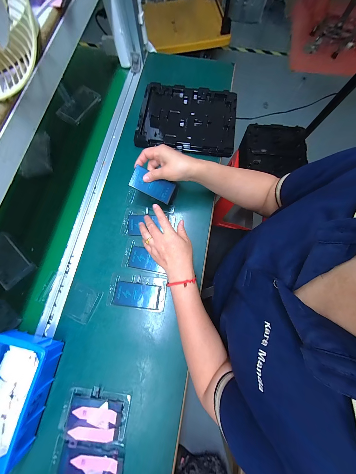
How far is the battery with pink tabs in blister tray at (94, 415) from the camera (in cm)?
33.1
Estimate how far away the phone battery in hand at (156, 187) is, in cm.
38.9
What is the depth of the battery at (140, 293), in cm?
38.7
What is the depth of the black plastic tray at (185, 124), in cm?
49.3
